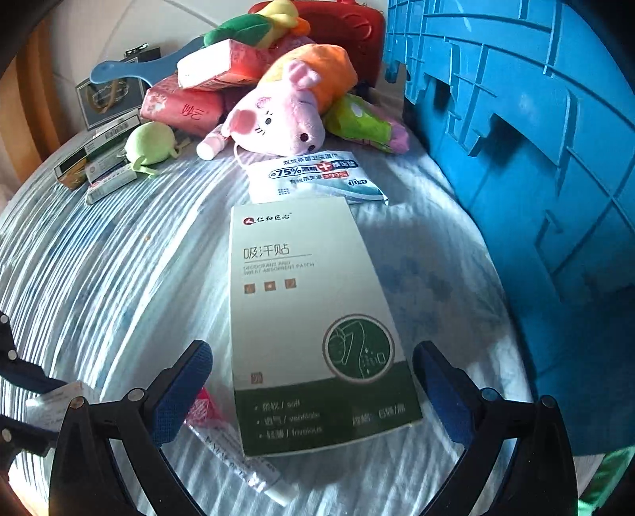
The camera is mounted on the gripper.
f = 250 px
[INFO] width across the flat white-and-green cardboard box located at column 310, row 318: 7.0 cm
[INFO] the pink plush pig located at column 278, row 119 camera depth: 21.2 cm
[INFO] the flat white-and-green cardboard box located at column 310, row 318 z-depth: 10.3 cm
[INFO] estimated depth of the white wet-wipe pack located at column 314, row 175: 20.8 cm
